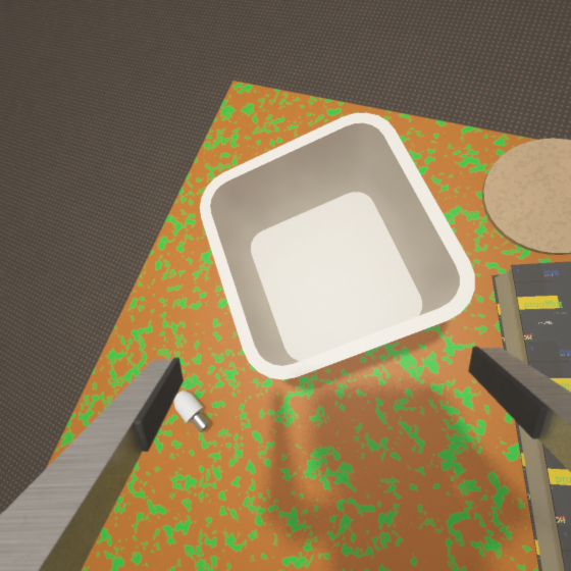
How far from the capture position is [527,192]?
237 millimetres

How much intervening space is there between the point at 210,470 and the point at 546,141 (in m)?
0.375

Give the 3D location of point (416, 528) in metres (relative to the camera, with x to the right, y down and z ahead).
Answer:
(0.090, 0.167, 0.210)

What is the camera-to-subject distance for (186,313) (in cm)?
27.8

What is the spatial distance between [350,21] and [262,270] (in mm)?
1378

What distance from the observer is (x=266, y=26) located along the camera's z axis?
4.116 ft

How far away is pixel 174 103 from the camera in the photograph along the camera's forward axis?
4.154 feet

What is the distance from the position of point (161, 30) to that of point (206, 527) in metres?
1.824

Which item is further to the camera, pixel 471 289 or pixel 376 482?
pixel 376 482

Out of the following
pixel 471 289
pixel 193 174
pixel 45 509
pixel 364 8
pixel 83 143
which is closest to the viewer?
pixel 45 509

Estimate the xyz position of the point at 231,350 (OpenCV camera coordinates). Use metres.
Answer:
(-0.046, 0.056, 0.262)

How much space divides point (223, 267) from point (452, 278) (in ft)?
0.427

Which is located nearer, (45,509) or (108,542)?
(45,509)

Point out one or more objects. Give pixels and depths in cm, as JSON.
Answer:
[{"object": "bin", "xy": [332, 248], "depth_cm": 26.0}, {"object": "plug", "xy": [191, 410], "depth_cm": 24.2}, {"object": "coaster", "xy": [532, 196], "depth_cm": 23.6}]

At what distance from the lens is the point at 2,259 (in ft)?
4.188

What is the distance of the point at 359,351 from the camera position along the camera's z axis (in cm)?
15.9

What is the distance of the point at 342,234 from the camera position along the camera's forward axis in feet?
0.857

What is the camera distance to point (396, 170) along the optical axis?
0.607 feet
